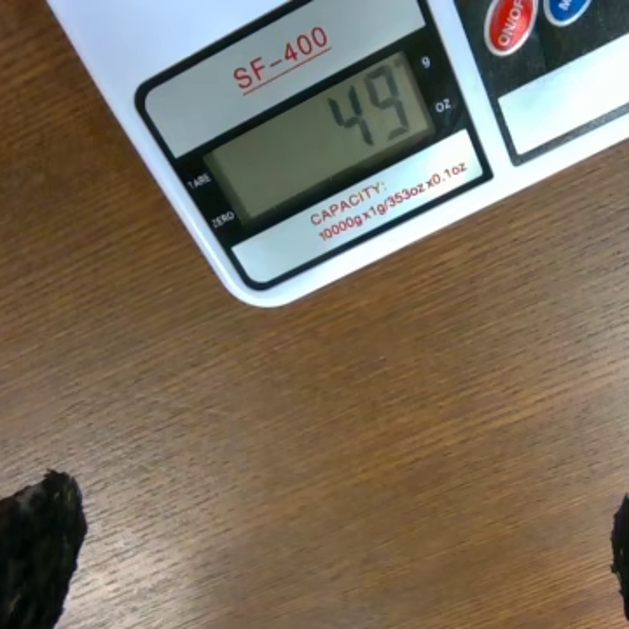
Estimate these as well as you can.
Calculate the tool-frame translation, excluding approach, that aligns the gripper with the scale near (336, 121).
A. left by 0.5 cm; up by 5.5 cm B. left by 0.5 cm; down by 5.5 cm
A. left by 0.5 cm; up by 5.5 cm
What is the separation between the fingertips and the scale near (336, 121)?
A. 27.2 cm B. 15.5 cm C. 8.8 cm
C. 8.8 cm
